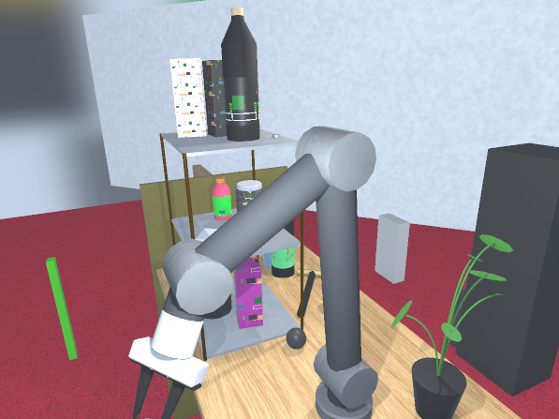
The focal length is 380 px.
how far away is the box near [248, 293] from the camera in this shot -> approx. 1.11 m
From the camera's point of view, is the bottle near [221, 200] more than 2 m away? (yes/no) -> no
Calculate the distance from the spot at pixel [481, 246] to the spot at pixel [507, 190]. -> approx. 0.35 m
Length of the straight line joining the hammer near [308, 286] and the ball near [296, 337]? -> approx. 0.31 m
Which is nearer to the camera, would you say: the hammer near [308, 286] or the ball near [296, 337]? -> the ball
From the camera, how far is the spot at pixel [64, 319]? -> approx. 2.26 m
